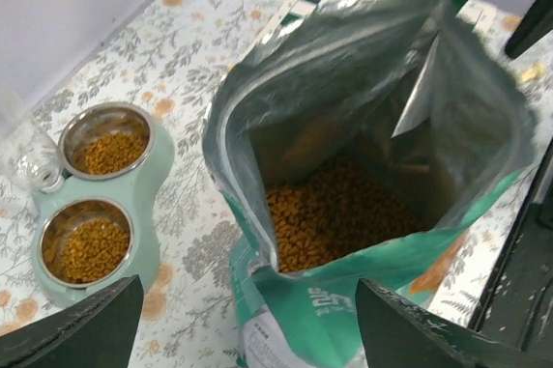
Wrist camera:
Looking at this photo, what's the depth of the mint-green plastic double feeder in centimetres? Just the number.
52.8
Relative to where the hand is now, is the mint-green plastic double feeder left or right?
left
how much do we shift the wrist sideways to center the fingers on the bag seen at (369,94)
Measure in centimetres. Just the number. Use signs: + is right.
6.9
